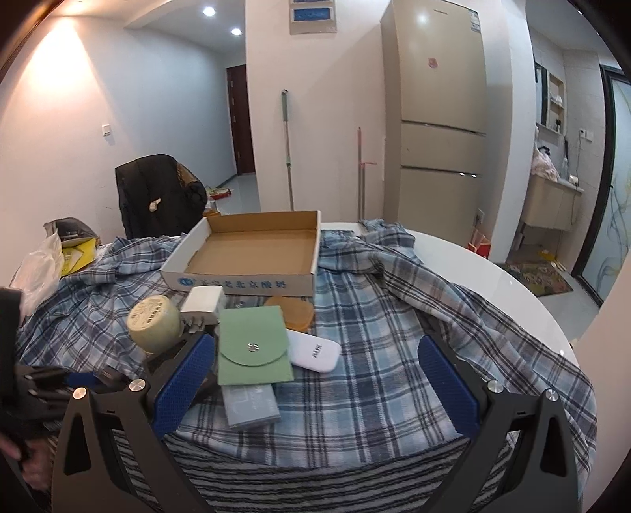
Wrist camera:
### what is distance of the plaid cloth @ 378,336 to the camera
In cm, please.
Looks like 26 cm.

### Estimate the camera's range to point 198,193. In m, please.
Approximately 1.40 m.

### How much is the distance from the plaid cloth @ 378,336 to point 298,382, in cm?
It comes to 11 cm.

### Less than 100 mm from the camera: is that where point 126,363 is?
no

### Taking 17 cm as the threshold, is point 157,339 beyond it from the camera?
yes

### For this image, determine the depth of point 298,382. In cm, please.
Around 22 cm.

